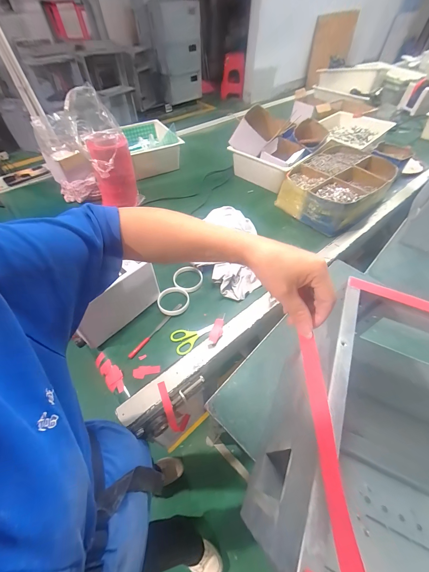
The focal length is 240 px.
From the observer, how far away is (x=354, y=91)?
146.4 cm

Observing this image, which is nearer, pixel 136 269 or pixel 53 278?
pixel 53 278

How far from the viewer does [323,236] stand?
2.789ft

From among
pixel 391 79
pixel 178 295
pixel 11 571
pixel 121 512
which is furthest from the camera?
pixel 391 79

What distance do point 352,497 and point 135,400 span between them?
1.434ft

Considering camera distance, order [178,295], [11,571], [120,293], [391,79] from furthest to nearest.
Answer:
1. [391,79]
2. [178,295]
3. [120,293]
4. [11,571]

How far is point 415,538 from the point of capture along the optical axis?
0.398 metres

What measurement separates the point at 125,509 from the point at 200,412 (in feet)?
1.786

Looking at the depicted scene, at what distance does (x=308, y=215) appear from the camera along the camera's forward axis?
861 millimetres

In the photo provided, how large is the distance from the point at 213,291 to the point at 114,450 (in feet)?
1.353

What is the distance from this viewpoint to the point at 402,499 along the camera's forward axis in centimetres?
43.0

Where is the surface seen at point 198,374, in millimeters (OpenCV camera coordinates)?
(-36, 201, 551)

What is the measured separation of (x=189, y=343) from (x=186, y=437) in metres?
0.750

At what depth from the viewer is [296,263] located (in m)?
0.233

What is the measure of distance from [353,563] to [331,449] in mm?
63

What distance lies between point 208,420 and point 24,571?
1.073 m

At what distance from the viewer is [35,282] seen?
225 millimetres

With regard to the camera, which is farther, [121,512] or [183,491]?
[183,491]

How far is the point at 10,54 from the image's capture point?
2.541 feet

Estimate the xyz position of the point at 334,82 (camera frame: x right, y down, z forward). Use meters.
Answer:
(0.723, -1.228, 1.469)

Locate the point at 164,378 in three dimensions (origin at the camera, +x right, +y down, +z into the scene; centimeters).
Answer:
(-10.9, 20.1, 52.9)

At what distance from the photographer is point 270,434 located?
0.479 m

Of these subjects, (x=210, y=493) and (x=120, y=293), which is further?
(x=210, y=493)
